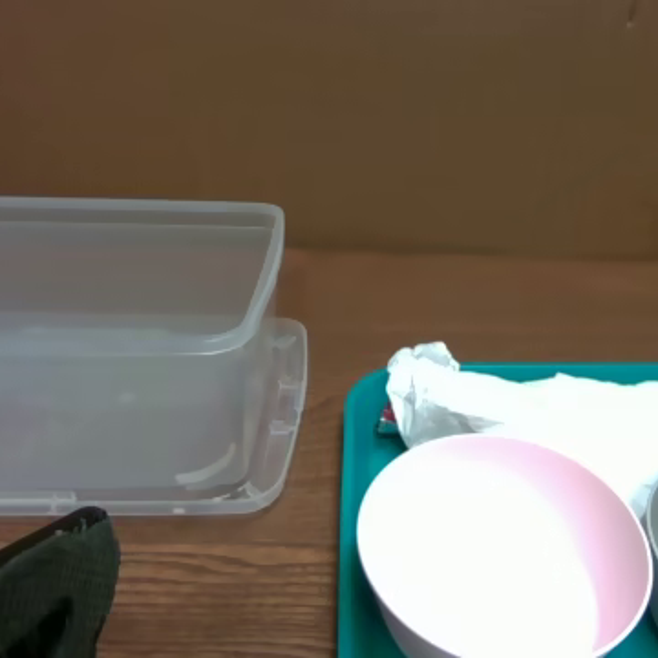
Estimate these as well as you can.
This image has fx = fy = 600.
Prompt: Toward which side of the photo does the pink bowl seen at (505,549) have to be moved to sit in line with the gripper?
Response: left

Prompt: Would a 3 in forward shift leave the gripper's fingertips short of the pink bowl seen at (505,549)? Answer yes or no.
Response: yes

